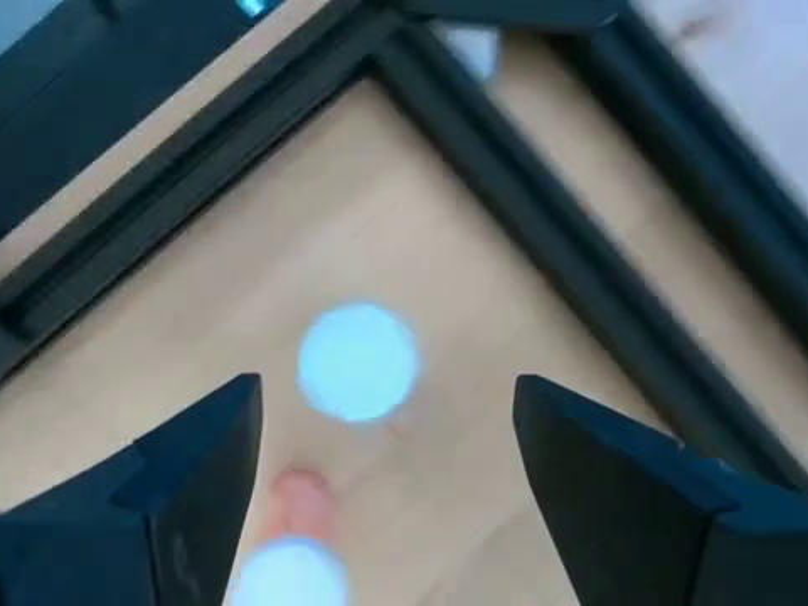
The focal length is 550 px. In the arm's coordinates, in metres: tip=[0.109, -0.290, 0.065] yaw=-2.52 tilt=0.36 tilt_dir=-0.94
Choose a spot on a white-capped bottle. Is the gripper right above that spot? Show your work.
White-capped bottle: pixel (357, 357)
Spot straight below the gripper: (396, 385)
Offset right in the image ≈ -0.009 m
Offset up in the image ≈ 0.006 m
Image right, in the arm's axes = (cos(yaw), sin(yaw)) = (cos(-2.52), sin(-2.52)) = (-0.813, -0.582)
Image up, in the arm's axes = (-sin(yaw), cos(yaw)) = (0.582, -0.813)
Move = offset right × image right + offset up × image up = -0.009 × (-0.813, -0.582) + 0.006 × (0.582, -0.813) = (0.011, 0.000) m
Goal = tip + move = (0.109, -0.290) + (0.011, 0.000) = (0.120, -0.290) m
Length of the move = √(0.011² + 0.000²) = 0.011 m
Lined up (within 0.02 m)? 0.011 < 0.02, so yes
